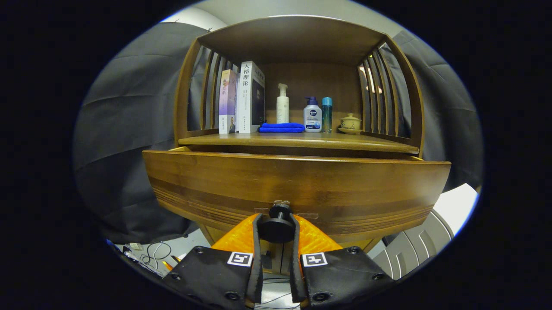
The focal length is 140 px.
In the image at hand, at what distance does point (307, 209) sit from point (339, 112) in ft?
1.463

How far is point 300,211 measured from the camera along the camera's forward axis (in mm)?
149

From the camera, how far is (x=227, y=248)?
7.6 cm

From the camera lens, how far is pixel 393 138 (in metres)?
0.264

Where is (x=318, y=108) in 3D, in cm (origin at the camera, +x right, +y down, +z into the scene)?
(11.0, -17.2, 37.3)

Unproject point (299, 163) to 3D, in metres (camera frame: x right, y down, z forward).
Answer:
(0.018, 0.003, 0.134)

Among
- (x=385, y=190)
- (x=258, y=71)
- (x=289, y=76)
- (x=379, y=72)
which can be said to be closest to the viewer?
(x=385, y=190)

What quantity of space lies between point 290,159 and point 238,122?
266 millimetres

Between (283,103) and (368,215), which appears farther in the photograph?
(283,103)

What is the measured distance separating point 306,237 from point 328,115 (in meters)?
0.388

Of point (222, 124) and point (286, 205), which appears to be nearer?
point (286, 205)

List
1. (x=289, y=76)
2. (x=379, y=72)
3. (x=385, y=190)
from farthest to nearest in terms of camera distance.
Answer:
(x=289, y=76) → (x=379, y=72) → (x=385, y=190)

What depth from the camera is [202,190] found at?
6.65 inches

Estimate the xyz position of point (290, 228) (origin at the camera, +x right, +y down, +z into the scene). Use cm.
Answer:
(1.0, 6.8, 11.1)

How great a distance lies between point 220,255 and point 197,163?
133 millimetres

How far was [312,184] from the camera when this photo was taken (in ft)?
0.451

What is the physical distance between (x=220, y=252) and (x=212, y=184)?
0.113 metres

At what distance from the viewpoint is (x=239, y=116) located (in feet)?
1.118

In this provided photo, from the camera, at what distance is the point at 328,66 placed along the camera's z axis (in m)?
0.408

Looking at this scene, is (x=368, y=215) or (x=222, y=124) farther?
(x=222, y=124)

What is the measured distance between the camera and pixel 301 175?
0.449 ft

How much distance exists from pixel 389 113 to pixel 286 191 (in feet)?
1.240

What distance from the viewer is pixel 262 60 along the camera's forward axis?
442mm
